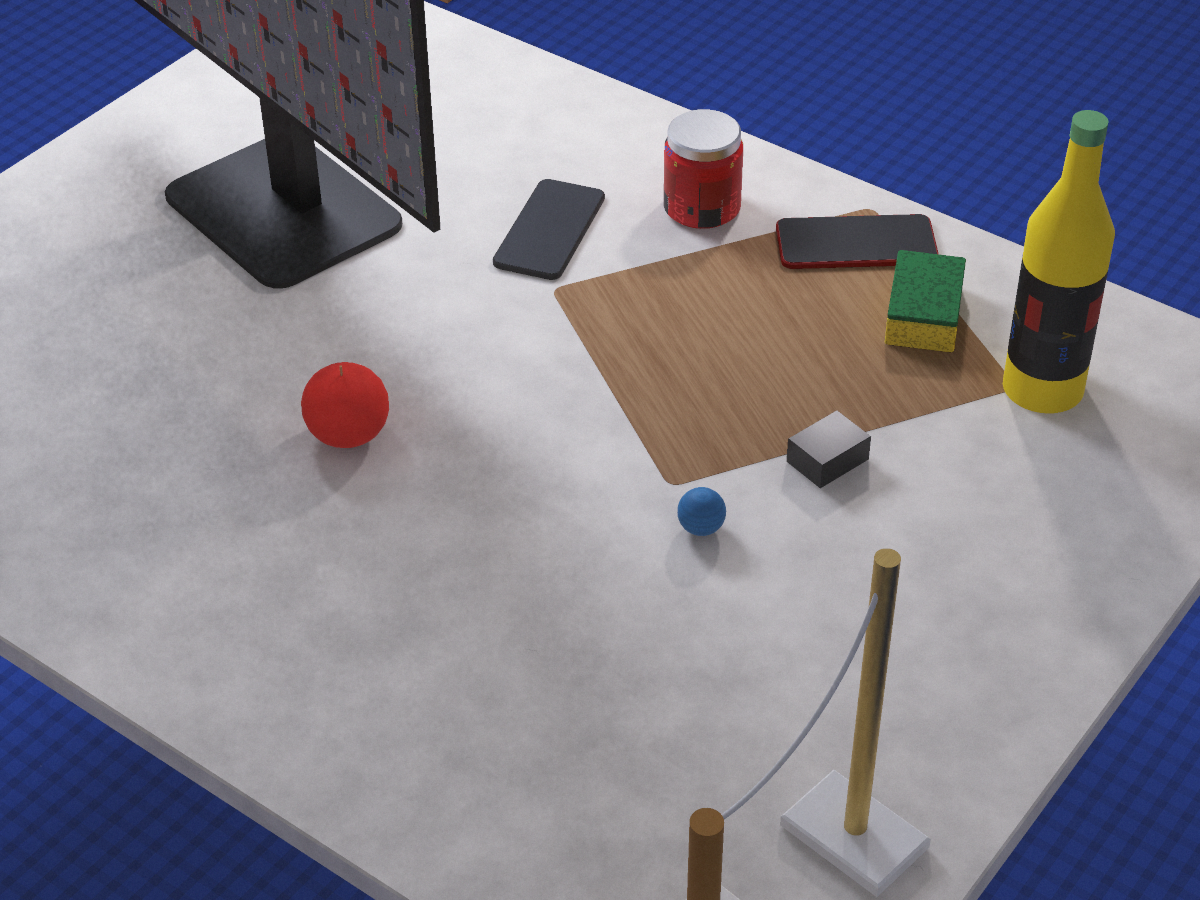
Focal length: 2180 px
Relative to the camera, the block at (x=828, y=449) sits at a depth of 1.95 m.
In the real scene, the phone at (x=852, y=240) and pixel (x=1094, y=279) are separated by 0.34 m, point to point.
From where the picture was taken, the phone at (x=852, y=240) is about 2.20 m away.
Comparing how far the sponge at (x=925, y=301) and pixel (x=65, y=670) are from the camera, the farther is the sponge at (x=925, y=301).
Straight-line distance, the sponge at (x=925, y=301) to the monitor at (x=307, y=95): 0.62 m.
